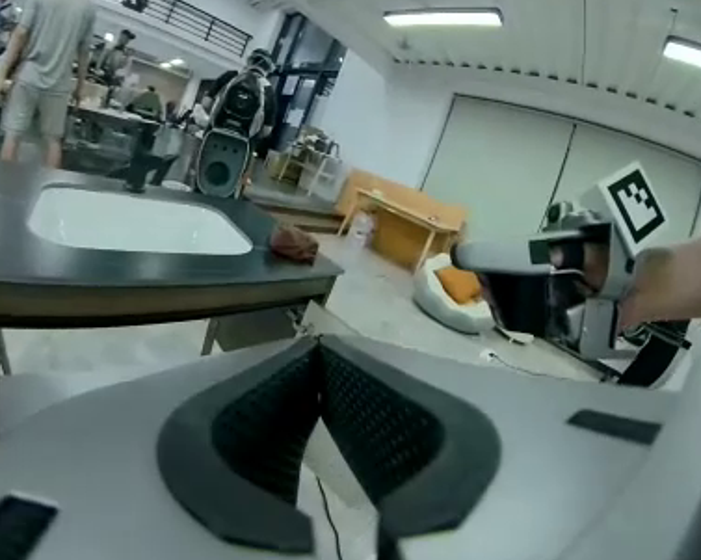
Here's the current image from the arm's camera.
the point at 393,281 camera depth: 311.8 centimetres
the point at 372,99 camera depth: 410.6 centimetres
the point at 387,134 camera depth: 407.7 centimetres
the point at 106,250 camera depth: 34.5 centimetres
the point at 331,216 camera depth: 415.1 centimetres
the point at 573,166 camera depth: 282.7 centimetres
